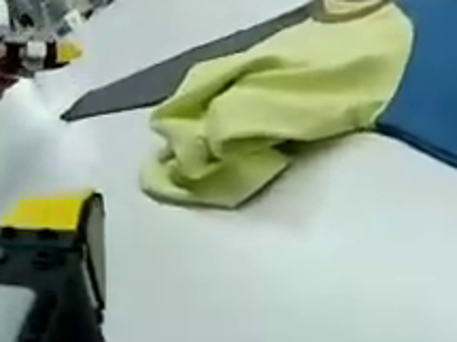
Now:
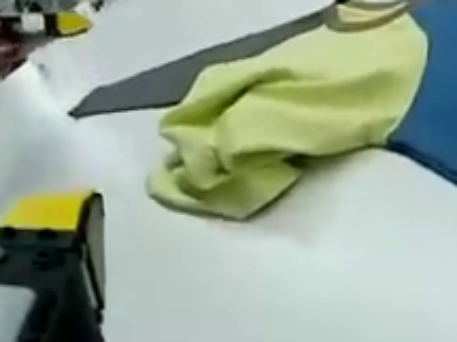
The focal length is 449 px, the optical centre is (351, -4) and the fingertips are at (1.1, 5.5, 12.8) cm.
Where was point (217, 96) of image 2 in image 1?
[206, 88]
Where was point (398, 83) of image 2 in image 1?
[384, 69]
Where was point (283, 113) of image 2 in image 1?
[271, 101]
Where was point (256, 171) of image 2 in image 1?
[245, 158]
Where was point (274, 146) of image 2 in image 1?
[263, 132]
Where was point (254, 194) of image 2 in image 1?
[244, 181]
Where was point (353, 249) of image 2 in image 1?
[345, 235]
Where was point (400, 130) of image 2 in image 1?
[387, 113]
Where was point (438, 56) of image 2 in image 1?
[425, 41]
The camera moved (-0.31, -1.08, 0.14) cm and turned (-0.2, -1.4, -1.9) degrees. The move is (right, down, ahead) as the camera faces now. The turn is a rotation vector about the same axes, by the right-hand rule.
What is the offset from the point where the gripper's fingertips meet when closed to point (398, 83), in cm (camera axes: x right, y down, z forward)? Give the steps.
In image 1: (384, 69)
Lens distortion: too large to triangulate
Estimated depth ~ 31.0 cm
Right of the camera ~ 3.3 cm
Down from the camera ~ 6.2 cm
From the fingertips = (right, down, depth) - fingertips = (3.3, 6.2, 31.0) - (1.1, 5.5, 12.8) = (2.2, 0.7, 18.2) cm
Between the fingers? no
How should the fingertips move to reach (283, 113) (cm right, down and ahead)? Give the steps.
In image 1: (271, 101)
Lens distortion: small
With the camera's turn undone = (271, 101) rotated by (0.2, 1.4, 1.9) degrees = (279, 96)
Parallax in y = 96 - 113 = -17 px
Pixels from centre = 96 - (-4) = 100 px
Depth = (focal length * move down - pixels from centre * move ahead) / parallax = (449 * (-1.08) - 100 * 0.14) / (-17) = (-484.92 - 14) / (-17) = -498.92 / (-17) = 29.3 cm
Right of the camera ~ -4.6 cm
Down from the camera ~ 8.0 cm
From the fingertips = (right, down, depth) - fingertips = (-4.6, 8.0, 29.3) - (1.1, 5.5, 12.8) = (-5.7, 2.5, 16.5) cm
Between the fingers? no
